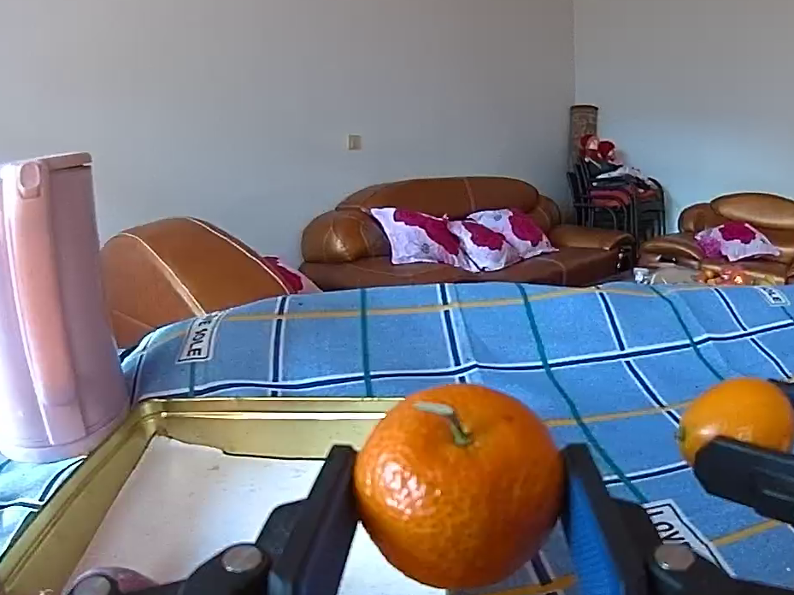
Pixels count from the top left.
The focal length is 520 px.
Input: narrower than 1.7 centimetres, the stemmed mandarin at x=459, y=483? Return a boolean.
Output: false
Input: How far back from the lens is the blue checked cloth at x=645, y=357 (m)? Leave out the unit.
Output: 0.459
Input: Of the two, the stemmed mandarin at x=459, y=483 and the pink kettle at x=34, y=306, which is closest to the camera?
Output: stemmed mandarin
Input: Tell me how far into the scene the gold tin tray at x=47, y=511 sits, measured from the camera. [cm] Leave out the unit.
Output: 18.2
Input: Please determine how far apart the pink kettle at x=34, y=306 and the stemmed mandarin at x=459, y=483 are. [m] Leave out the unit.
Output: 0.303
